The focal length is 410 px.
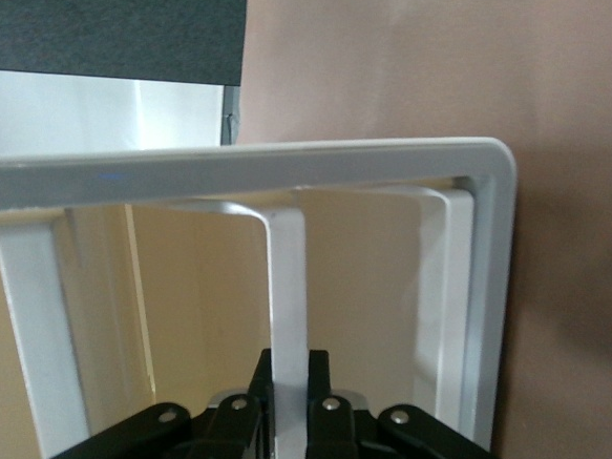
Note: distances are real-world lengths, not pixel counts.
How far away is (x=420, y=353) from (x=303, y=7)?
0.289 metres

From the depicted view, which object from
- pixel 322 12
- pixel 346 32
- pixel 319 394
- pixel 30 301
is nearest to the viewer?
pixel 30 301

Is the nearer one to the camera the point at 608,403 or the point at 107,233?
the point at 608,403

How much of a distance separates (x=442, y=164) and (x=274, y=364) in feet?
0.278

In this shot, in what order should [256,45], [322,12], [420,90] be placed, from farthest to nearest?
[256,45] > [322,12] > [420,90]

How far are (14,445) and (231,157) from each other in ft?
0.742

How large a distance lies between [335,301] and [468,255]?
0.376 feet

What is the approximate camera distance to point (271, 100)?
1.421 feet

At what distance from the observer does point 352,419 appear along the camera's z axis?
0.370ft

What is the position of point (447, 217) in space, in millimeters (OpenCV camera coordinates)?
(52, -4, 148)

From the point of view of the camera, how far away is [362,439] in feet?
0.360

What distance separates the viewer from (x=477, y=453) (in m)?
0.096

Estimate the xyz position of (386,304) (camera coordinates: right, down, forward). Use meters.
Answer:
(0.042, 0.039, 0.208)

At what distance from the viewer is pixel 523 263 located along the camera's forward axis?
155 mm

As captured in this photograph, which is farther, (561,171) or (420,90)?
(420,90)

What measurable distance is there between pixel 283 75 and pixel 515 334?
31.7 centimetres

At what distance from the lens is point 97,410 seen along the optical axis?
126mm

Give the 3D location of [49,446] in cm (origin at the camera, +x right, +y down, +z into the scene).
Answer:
(-7.1, 6.0, 11.4)

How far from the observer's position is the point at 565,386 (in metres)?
0.141

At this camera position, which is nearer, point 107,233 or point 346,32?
point 107,233

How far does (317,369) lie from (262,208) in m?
0.063

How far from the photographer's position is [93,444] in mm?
102

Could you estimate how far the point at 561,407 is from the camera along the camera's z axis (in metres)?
0.143
